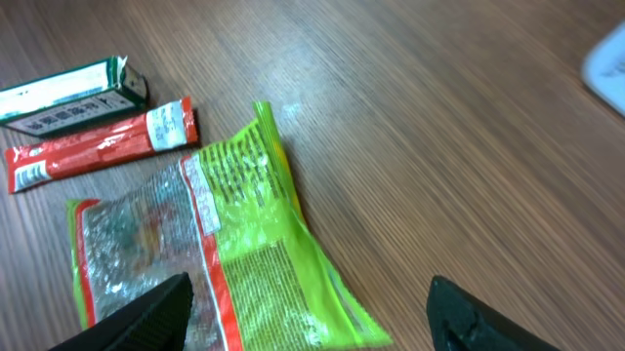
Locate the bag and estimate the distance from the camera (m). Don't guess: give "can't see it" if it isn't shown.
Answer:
(234, 243), 0.18 meters
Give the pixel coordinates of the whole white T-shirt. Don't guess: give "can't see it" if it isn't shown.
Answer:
can't see it
